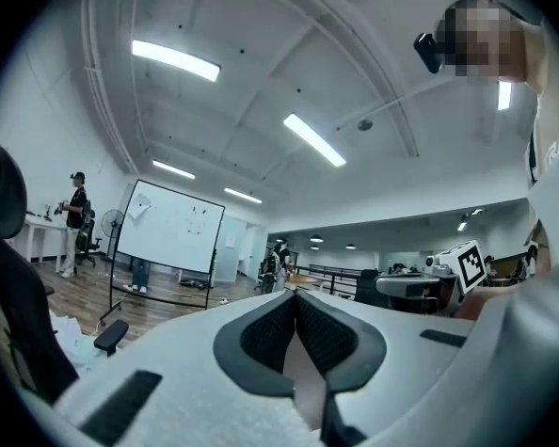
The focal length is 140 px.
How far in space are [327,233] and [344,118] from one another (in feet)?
14.281

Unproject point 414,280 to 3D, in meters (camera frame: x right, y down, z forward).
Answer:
(0.205, 0.091, 0.156)

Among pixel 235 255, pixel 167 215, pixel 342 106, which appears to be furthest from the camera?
pixel 235 255

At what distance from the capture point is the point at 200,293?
298.3 centimetres

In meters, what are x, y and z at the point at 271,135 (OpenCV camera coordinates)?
(-0.206, -2.006, 2.915)

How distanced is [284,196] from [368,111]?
4050mm

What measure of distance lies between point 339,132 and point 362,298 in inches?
126.62

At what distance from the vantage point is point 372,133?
2.143 metres

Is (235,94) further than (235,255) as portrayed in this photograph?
No

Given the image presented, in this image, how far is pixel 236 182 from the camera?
491.8 cm

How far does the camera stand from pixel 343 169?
135.46 inches

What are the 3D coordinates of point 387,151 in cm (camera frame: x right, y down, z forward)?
(233.6, -157.4, 241.2)

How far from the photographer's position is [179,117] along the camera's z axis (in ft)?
8.180

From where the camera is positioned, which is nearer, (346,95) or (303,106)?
(346,95)

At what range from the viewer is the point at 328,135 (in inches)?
98.49

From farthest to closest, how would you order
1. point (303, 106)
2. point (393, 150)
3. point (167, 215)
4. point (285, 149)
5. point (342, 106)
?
point (285, 149) > point (393, 150) > point (303, 106) > point (342, 106) > point (167, 215)

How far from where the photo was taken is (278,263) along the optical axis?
2844 mm

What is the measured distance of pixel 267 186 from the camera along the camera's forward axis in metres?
4.920

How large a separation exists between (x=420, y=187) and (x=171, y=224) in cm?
393.7

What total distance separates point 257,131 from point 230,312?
3568 millimetres

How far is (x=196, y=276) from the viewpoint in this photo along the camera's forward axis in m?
4.046

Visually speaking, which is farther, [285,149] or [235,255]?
[235,255]

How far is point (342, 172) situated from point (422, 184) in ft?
6.550
